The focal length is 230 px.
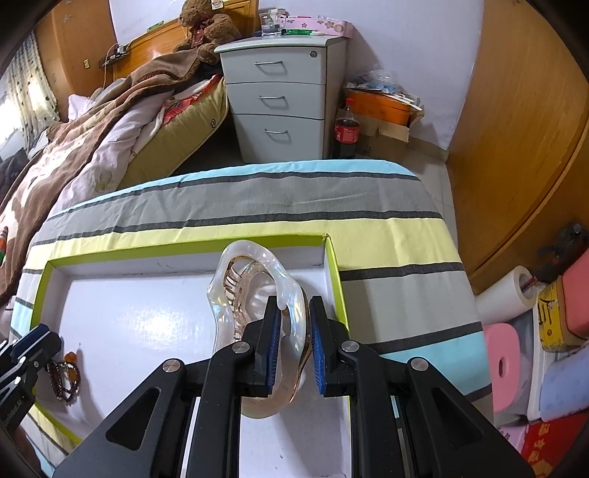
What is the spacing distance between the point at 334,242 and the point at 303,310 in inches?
2.95

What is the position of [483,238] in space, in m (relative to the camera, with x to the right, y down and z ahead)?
(0.579, -0.025, 0.506)

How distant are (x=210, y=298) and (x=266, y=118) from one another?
847 mm

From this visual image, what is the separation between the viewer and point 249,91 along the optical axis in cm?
68.0

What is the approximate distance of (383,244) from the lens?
0.161 meters

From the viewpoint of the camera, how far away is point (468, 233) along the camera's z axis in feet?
2.079

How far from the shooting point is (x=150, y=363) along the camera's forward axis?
0.379ft

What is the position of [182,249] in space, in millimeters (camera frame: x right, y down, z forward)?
(-70, 1, 133)

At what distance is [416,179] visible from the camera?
0.201m

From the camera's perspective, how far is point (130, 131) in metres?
0.468

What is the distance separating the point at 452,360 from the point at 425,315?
40mm

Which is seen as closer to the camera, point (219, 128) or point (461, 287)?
point (461, 287)

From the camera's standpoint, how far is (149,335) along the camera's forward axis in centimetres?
12.6

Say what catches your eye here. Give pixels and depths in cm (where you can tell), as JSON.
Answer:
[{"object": "bracelet", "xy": [65, 371]}, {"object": "cola bottle", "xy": [346, 136], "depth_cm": 81.8}]

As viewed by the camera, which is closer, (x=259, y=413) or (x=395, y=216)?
(x=259, y=413)

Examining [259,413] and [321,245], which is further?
[321,245]

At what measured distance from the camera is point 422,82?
2.430 ft

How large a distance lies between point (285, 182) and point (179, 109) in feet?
2.337
